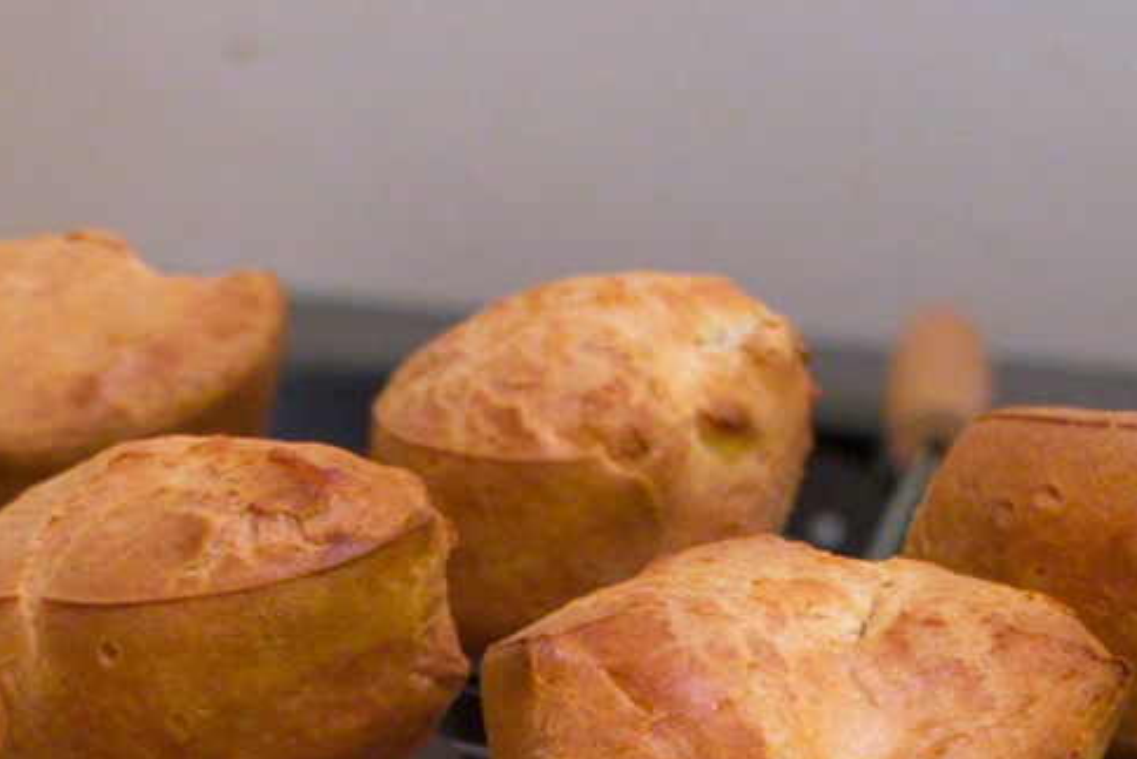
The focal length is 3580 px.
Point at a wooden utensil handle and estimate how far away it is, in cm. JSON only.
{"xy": [933, 384], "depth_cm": 80.7}
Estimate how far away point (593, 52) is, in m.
1.01
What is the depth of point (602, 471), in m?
0.51
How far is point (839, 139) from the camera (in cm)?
98.5
